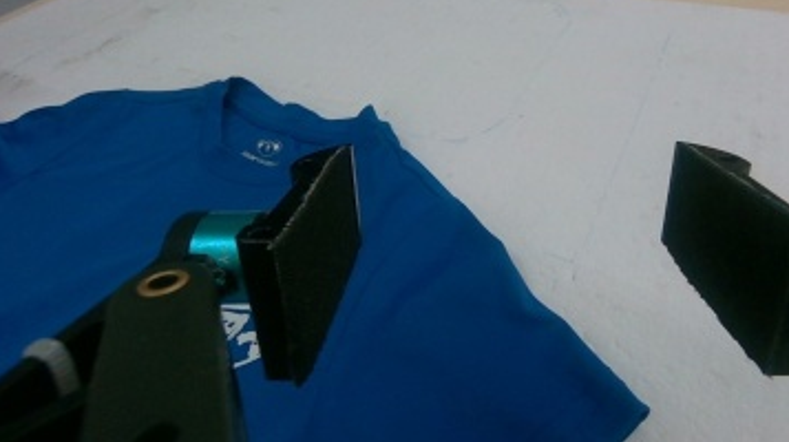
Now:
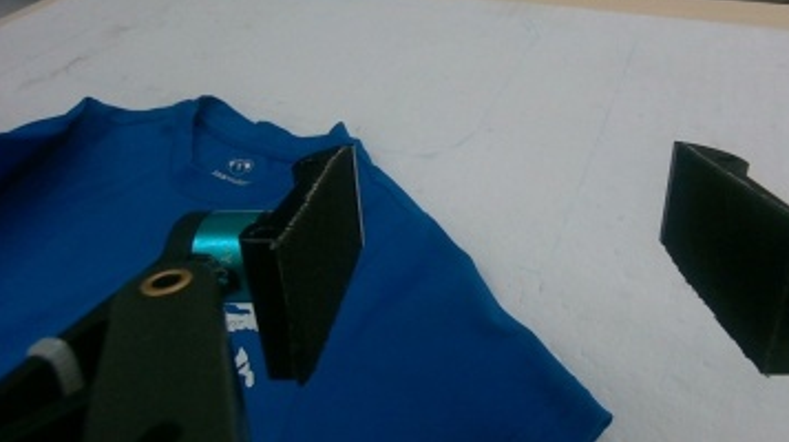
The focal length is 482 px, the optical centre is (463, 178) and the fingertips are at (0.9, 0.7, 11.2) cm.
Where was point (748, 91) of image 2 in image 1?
out of view
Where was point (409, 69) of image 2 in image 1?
[439, 53]
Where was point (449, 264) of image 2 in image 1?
[479, 249]
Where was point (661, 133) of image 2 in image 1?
[699, 122]
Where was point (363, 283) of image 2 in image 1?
[391, 267]
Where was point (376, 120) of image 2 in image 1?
[406, 103]
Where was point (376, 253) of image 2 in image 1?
[403, 238]
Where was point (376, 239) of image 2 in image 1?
[404, 225]
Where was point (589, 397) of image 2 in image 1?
[624, 389]
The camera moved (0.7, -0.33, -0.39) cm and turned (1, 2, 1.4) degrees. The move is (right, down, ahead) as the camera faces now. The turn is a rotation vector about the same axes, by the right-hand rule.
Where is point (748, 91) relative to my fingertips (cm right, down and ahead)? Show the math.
Same point in image 1: out of view, so can't triangulate
Estimated depth ≈ 28.9 cm
Right of the camera = (x − centre x) × depth / focal length = (748 − 463) × 28.9 / 482 = 17.1 cm
Down from the camera = (y − centre y) × depth / focal length = (91 − 178) × 28.9 / 482 = -5.2 cm
From the fingertips = (right, down, depth) − fingertips = (17.1, -5.2, 28.9) − (0.9, 0.7, 11.2) = (16.2, -5.9, 17.7) cm
Between the fingers? no
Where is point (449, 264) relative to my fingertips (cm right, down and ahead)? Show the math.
Same point in image 1: (479, 249)
Lens distortion: small
Without the rotation = (479, 249) rotated by (-1, -2, -1.4) degrees = (464, 257)
Shift in x = 464 − 449 = 15 px
Pixels from centre = 464 − 463 = 1 px
Depth = (focal length × move right − pixels from centre × move ahead) / shift = (482 × 0.7 − 1 × (-0.39)) / 15 = (337.4 − (-0.39)) / 15 = 337.79 / 15 = 22.5 cm
Right of the camera = (x − centre x) × depth / focal length = (449 − 463) × 22.5 / 482 = -0.7 cm
Down from the camera = (y − centre y) × depth / focal length = (264 − 178) × 22.5 / 482 = 4.0 cm
From the fingertips = (right, down, depth) − fingertips = (-0.7, 4.0, 22.5) − (0.9, 0.7, 11.2) = (-1.6, 3.3, 11.3) cm
Between the fingers? no
